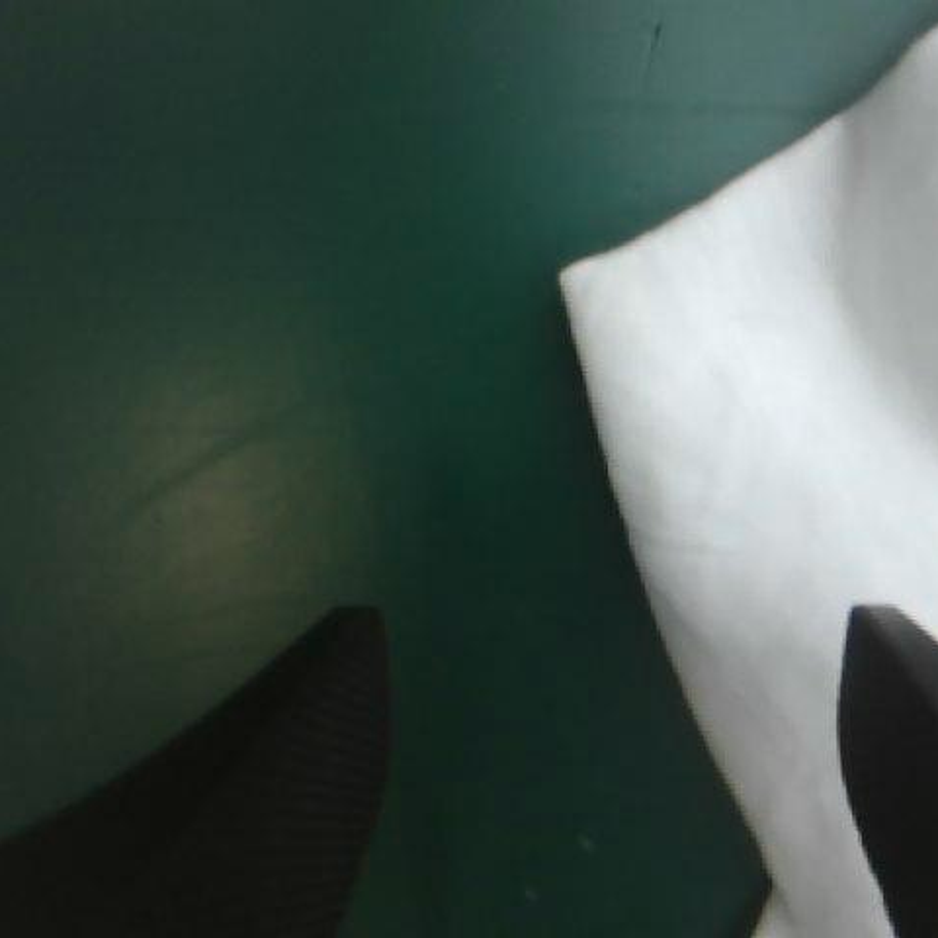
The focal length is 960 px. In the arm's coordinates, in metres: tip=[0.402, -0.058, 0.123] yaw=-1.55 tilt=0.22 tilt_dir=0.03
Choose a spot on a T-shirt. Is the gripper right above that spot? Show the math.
T-shirt: at (933, 432)
Going straight down, the gripper lands at: (621, 581)
Offset right in the image ≈ 0.050 m
Offset up in the image ≈ 0.024 m
Image right, in the arm's axes = (cos(yaw), sin(yaw)) = (cos(-1.55), sin(-1.55)) = (0.021, -1.000)
Image up, in the arm's axes = (-sin(yaw), cos(yaw)) = (1.000, 0.021)
Move = offset right × image right + offset up × image up = 0.050 × (0.021, -1.000) + 0.024 × (1.000, 0.021) = (0.025, -0.049) m
Goal = tip + move = (0.402, -0.058) + (0.025, -0.049) = (0.427, -0.107) m
Distance to move = √(0.025² + (-0.049)²) = 0.055 m
Lined up (within 0.02 m)? 0.055 ≥ 0.02, so no
